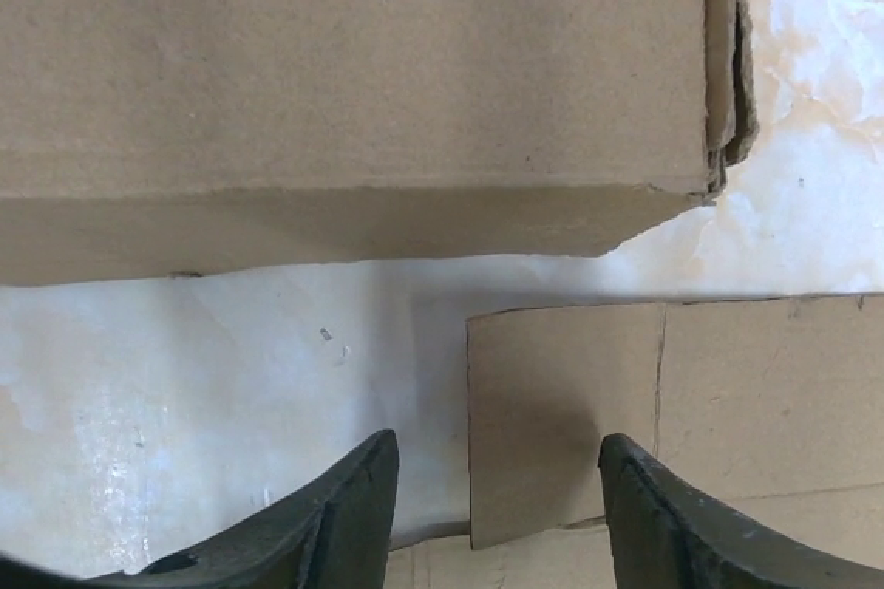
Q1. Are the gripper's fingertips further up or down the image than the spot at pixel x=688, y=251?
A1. Down.

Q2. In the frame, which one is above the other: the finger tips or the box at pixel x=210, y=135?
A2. The box at pixel x=210, y=135.

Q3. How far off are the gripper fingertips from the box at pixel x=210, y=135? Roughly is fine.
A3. 9 cm.

